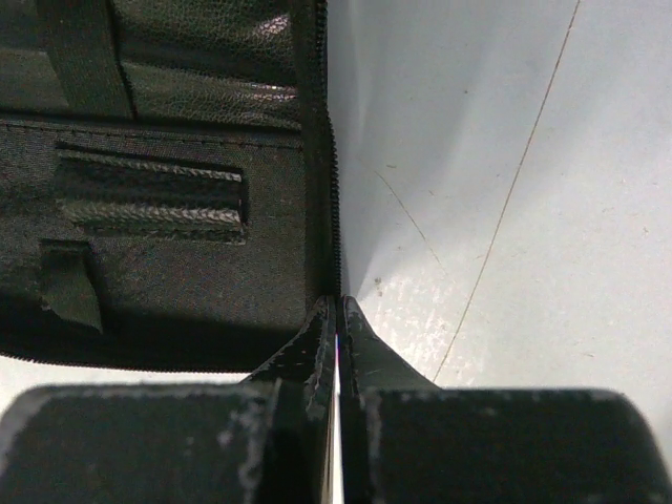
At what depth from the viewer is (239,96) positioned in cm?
11.5

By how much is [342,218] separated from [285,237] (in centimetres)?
1.8

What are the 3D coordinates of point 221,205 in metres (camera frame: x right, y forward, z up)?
(-0.033, 0.129, 0.013)

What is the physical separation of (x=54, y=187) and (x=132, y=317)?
5.2cm

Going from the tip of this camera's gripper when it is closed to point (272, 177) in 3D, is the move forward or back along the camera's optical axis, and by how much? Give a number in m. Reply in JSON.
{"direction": "back", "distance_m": 0.023}

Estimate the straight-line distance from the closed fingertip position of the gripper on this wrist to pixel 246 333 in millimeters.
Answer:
36

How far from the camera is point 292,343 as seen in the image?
102 millimetres

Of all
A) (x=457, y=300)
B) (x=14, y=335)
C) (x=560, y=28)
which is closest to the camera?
(x=560, y=28)

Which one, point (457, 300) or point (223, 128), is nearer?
point (223, 128)

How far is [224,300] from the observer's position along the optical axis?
0.504 ft

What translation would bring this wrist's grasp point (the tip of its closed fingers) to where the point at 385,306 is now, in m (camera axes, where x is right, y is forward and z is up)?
(0.016, 0.003, 0.000)

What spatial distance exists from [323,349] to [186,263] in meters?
0.069

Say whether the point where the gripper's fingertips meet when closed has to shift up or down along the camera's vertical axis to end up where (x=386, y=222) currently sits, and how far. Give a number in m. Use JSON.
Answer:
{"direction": "up", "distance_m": 0.027}

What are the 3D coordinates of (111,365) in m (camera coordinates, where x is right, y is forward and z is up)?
(-0.085, 0.170, -0.043)

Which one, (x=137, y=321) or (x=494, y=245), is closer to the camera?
(x=494, y=245)

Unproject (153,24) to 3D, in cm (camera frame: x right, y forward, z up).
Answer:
(-4.4, 10.8, 5.4)

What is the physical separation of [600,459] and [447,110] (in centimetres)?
9.7

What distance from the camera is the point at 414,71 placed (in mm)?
109

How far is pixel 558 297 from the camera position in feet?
0.459

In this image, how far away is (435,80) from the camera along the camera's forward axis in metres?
0.110

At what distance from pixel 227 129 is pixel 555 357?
13.0 centimetres

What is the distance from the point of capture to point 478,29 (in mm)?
102

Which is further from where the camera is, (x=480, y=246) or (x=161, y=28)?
(x=480, y=246)

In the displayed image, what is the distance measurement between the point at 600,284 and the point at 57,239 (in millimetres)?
172

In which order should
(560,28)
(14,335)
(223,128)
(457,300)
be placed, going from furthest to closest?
1. (14,335)
2. (457,300)
3. (223,128)
4. (560,28)

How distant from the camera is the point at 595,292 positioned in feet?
0.448

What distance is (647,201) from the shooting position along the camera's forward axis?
4.67 inches
